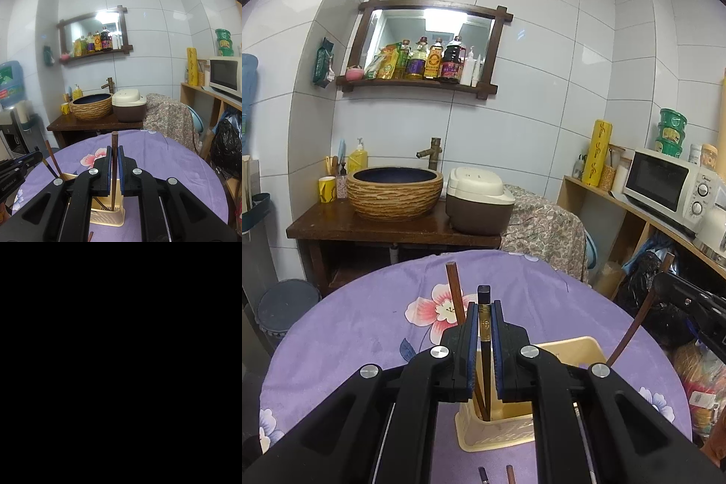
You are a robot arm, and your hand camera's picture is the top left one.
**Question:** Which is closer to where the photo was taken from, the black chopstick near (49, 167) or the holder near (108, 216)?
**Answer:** the holder

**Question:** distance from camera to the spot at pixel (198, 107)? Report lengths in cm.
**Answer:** approximately 104.0cm

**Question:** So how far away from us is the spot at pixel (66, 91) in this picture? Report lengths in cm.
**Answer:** approximately 115.8cm

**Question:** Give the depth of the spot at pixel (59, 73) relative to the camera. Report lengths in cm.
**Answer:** approximately 102.4cm

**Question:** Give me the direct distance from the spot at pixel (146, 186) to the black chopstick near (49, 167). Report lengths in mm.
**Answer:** approximately 198mm

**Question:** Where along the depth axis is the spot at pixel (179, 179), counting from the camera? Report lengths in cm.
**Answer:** approximately 31.9cm

